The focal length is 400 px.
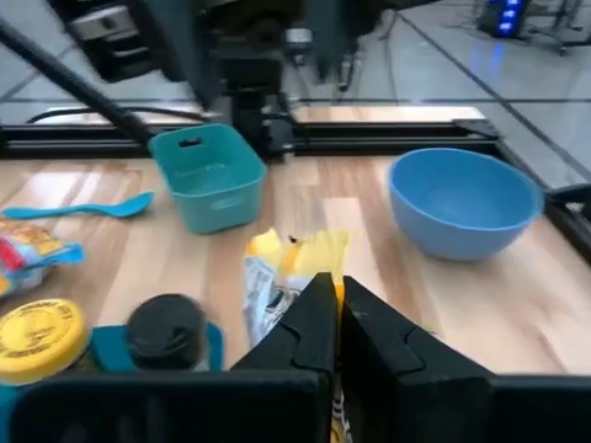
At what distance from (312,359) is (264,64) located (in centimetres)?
49.8

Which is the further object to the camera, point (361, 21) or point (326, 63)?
point (361, 21)

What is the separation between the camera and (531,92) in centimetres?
315.9

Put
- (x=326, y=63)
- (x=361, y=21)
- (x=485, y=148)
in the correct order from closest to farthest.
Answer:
1. (x=326, y=63)
2. (x=361, y=21)
3. (x=485, y=148)

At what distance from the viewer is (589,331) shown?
35.5cm

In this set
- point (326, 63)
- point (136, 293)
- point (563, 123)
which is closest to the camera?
point (326, 63)

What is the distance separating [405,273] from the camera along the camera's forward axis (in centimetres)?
40.7

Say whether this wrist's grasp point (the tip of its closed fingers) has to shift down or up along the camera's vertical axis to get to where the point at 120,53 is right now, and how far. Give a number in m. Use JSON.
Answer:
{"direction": "up", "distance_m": 0.105}

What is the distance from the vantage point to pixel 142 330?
22.2 centimetres

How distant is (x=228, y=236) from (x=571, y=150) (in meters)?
2.752

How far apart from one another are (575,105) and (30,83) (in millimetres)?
4080

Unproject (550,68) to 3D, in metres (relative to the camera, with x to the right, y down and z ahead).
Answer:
(2.344, -1.406, 3.642)

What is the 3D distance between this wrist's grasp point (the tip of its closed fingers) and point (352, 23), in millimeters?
131

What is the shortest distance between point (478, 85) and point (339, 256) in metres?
3.709

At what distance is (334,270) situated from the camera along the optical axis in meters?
0.109

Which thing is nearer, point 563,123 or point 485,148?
point 485,148

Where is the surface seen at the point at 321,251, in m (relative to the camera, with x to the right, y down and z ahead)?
(0.008, 0.009, 0.120)

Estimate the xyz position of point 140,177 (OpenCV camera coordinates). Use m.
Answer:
(-0.206, -0.058, 0.535)

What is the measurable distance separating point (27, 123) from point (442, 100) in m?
3.003

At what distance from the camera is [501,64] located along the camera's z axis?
145.04 inches

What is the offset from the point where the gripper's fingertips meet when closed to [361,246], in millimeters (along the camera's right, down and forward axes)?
(61, 9, 329)

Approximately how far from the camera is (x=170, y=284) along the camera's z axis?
15.35 inches

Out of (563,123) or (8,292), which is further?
(563,123)

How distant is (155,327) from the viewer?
223mm

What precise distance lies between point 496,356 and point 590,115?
10.981 feet

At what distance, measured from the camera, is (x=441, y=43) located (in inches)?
164.66

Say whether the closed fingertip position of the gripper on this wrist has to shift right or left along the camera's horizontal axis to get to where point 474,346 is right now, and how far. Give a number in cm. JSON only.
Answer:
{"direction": "right", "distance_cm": 14.2}
